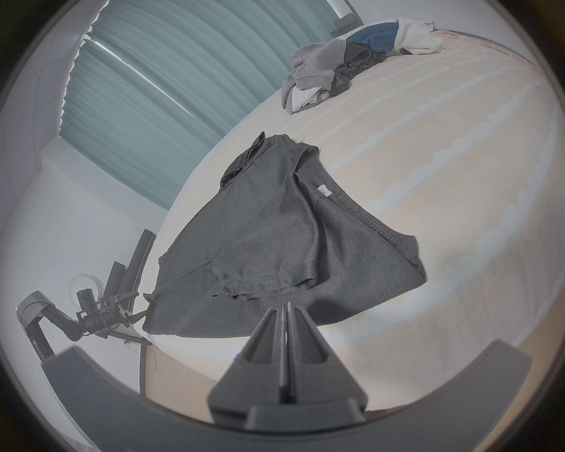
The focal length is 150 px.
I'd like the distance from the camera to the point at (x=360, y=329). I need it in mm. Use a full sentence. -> Measured from the camera, the point at (x=360, y=329) is 80 millimeters away.
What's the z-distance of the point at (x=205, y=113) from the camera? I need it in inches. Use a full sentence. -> Looking through the camera, the point at (x=205, y=113) is about 48.9 inches away.
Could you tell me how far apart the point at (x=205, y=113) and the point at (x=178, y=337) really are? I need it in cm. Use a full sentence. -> The actual distance between the point at (x=205, y=113) and the point at (x=178, y=337) is close to 181.2 centimeters.
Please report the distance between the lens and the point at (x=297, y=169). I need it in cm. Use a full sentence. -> Looking through the camera, the point at (x=297, y=169) is about 20.4 centimeters away.
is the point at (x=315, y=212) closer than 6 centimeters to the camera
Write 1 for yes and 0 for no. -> 0
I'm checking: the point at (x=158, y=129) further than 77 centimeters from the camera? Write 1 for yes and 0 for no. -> 1
